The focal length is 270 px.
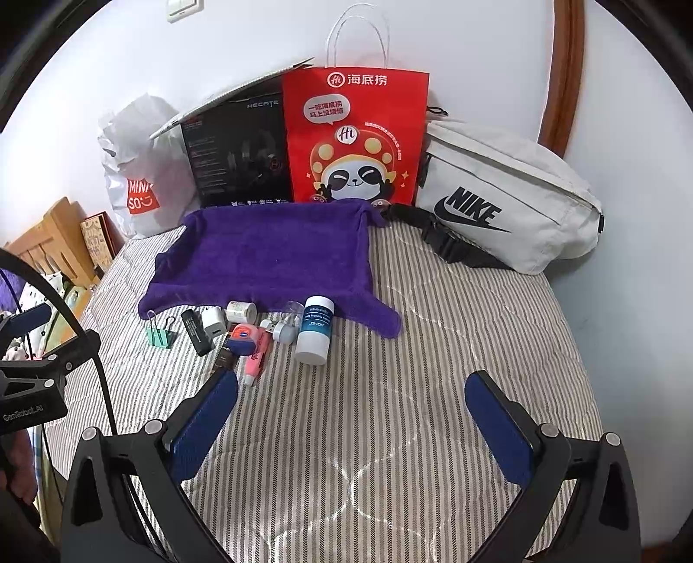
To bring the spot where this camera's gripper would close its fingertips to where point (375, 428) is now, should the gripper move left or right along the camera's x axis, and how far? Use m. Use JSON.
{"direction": "right", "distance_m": 0.023}

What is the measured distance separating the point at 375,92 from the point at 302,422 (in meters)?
0.462

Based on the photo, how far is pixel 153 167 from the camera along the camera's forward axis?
1.134ft

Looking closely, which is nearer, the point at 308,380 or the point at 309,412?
the point at 309,412

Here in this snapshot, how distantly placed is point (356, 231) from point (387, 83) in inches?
10.11

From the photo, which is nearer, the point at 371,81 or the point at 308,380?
the point at 308,380

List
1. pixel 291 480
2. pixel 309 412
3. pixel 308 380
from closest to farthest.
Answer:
pixel 291 480 → pixel 309 412 → pixel 308 380

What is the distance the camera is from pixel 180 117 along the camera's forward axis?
0.910 feet

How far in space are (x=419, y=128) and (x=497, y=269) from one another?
0.268 m

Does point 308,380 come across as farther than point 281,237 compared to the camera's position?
No

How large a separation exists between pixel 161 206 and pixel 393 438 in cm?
56.1

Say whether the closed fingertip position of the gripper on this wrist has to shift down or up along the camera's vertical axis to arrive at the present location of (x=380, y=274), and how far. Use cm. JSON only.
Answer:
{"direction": "up", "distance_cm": 6.5}

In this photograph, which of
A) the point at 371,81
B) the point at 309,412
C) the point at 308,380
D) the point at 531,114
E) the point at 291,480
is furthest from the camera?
the point at 531,114

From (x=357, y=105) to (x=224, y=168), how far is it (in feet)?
0.904

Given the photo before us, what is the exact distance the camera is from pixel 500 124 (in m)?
0.420

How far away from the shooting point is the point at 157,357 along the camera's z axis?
0.952 feet

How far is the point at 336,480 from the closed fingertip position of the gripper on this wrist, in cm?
16.7

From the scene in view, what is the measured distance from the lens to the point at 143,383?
0.261m

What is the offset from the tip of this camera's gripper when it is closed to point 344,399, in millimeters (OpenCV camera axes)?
(-10, 76, 141)

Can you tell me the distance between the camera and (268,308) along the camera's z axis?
1.103 feet

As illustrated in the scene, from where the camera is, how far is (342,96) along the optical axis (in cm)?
33.2

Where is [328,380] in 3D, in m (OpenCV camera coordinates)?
(-0.027, 0.095, 0.285)

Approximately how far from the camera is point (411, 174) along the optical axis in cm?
43.5

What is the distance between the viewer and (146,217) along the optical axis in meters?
0.414

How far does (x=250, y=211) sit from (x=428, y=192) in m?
0.329

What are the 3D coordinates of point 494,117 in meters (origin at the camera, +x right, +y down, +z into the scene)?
(0.300, -0.372, 0.409)

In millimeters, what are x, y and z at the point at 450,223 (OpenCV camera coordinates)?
(173, -125, 436)
